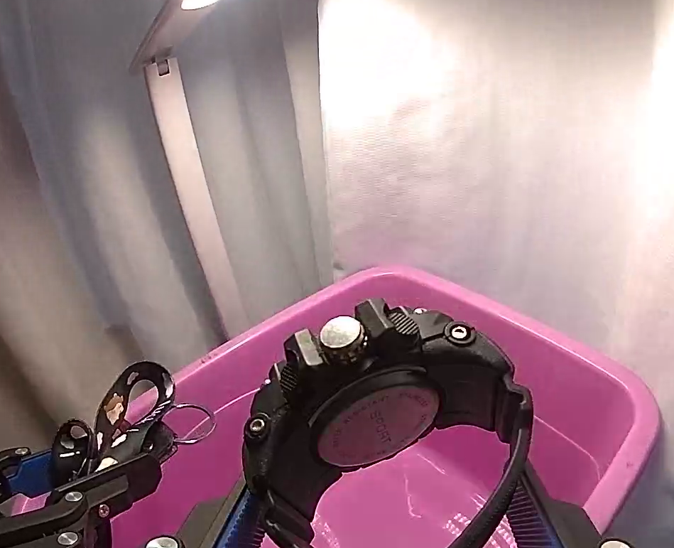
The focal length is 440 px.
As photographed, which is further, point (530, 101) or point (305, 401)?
point (530, 101)

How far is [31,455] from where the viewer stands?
14.4 centimetres

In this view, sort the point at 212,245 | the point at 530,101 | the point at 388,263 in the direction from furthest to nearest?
the point at 212,245
the point at 388,263
the point at 530,101

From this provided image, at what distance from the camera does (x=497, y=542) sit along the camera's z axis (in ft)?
0.96

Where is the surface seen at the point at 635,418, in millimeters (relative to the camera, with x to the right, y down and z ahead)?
(150, 67, 174)

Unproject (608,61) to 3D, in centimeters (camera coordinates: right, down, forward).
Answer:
(14.6, -13.1, 19.4)

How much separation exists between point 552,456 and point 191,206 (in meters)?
0.35

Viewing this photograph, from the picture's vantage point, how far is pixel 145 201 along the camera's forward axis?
16.34 inches

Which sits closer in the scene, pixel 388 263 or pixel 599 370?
pixel 599 370

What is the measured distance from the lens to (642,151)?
0.19 m

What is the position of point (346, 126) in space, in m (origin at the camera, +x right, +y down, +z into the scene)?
(0.005, -0.102, 0.291)

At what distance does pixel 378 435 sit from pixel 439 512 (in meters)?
0.28

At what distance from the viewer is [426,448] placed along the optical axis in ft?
1.26

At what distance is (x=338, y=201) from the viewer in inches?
12.87

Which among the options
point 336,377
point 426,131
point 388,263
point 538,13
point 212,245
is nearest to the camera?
point 336,377

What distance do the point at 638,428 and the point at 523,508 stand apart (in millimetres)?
135

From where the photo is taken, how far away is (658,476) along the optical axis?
0.569ft

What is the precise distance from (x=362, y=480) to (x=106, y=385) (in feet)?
1.19

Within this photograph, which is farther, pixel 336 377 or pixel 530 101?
pixel 530 101

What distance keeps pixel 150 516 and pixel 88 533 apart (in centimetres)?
21.6

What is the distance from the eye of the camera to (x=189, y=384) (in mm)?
289

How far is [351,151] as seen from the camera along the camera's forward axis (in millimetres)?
299

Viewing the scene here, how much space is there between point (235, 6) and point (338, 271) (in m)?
0.28
